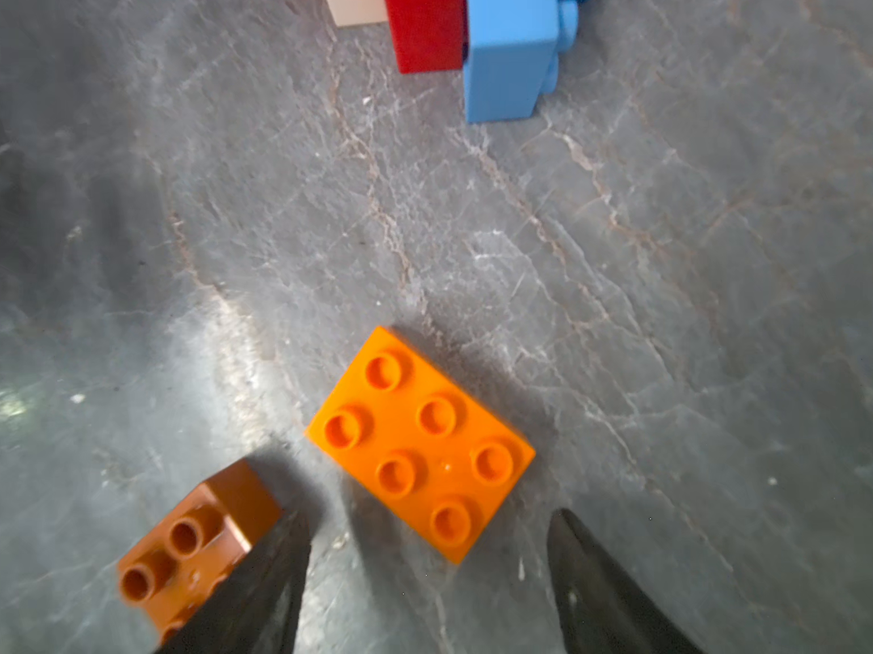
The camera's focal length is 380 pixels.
need width of the orange oblong studded plastic brick located at x=430, y=451
A) 16 mm
B) 32 mm
B
Please tell me how long the orange oblong studded plastic brick located at x=430, y=451 is.
A) 48 mm
B) 29 mm
A
I want to know how far the orange oblong studded plastic brick located at x=430, y=451 is from the camera.
A) 93 mm
B) 52 mm
A
How far into the scene is the blue brick located at x=521, y=26, counting from the camera?
A) 154 mm
B) 83 mm
C) 285 mm
B
Between the blue brick located at x=521, y=26 and the orange oblong studded plastic brick located at x=430, y=451, what's the distance?
A) 92 mm
B) 169 mm
C) 309 mm
A
